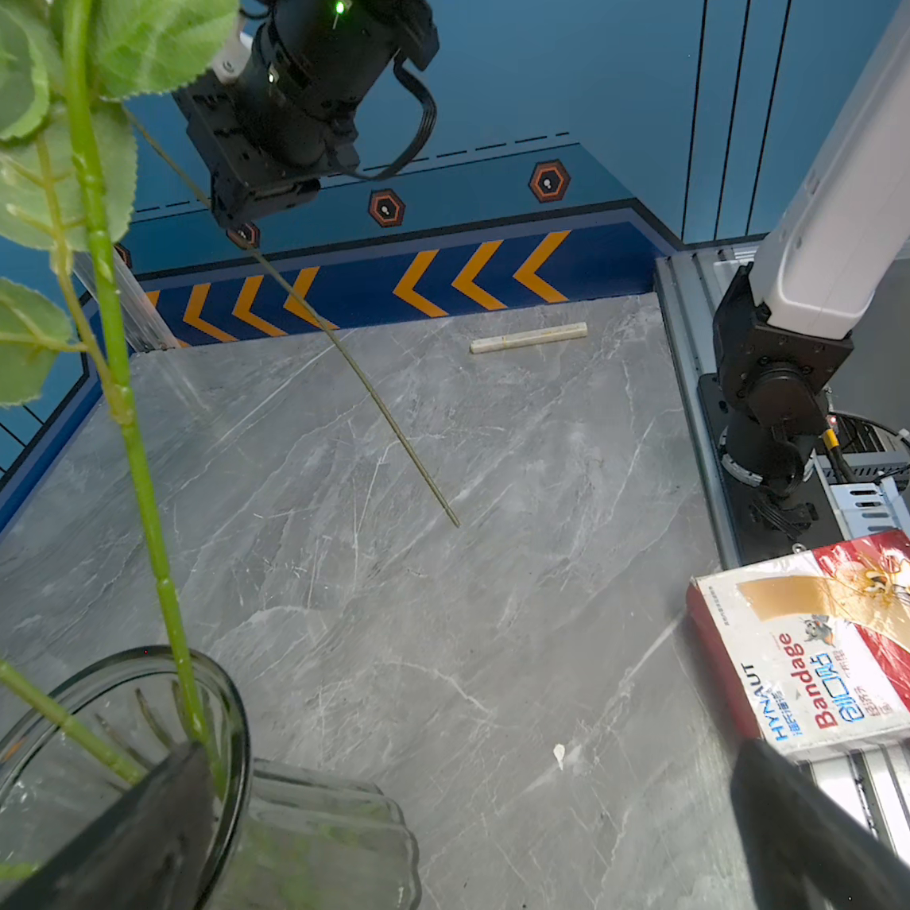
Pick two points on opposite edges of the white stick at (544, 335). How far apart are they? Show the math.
True span: about 13.2 cm
Edge pixels: (470, 348), (586, 329)
Apparent span = sqrt((586 - 470)^2 + (348 - 329)^2) = 118 px
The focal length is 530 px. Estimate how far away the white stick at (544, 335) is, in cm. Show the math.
Distance = focal length * true span / apparent span = 530 * 13.2 / 118 = 59.3 cm
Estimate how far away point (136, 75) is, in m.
0.132
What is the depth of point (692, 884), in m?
0.291
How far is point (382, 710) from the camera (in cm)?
38.0
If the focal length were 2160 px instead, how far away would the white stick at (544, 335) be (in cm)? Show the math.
Distance = focal length * true span / apparent span = 2160 * 13.2 / 118 = 241.6 cm
